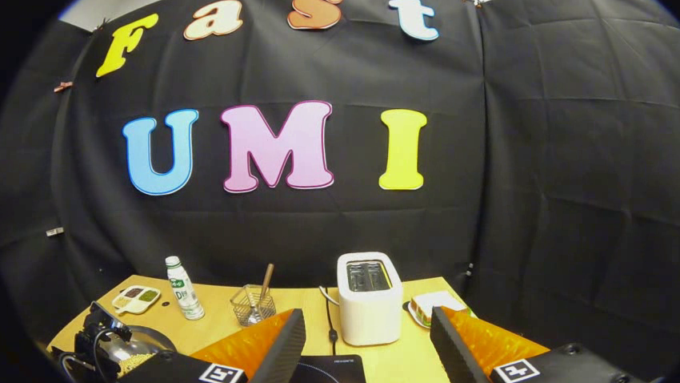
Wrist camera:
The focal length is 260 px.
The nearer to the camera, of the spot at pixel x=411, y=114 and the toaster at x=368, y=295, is the toaster at x=368, y=295.
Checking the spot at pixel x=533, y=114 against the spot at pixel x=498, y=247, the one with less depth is the spot at pixel x=533, y=114.
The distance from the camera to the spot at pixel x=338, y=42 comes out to 80.0 centimeters.
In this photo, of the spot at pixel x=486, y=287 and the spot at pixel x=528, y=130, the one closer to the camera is the spot at pixel x=528, y=130.
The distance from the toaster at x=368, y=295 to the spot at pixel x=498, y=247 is 70.9 centimeters.
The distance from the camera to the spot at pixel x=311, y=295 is 72.1 centimeters.
